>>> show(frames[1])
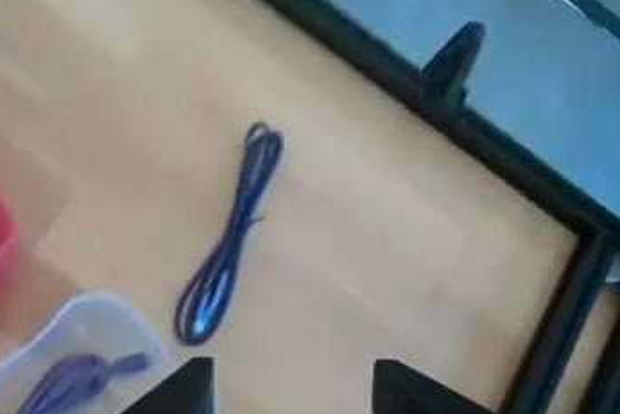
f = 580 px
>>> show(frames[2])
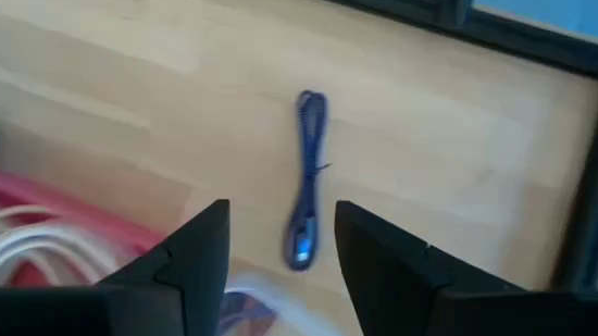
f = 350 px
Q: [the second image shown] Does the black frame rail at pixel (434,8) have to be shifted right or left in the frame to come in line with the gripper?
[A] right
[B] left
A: B
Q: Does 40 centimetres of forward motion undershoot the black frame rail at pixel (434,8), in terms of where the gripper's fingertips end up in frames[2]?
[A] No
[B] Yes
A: A
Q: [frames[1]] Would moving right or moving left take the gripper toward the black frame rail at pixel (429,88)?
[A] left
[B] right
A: B
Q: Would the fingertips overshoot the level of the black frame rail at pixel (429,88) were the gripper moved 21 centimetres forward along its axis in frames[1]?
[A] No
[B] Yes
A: A
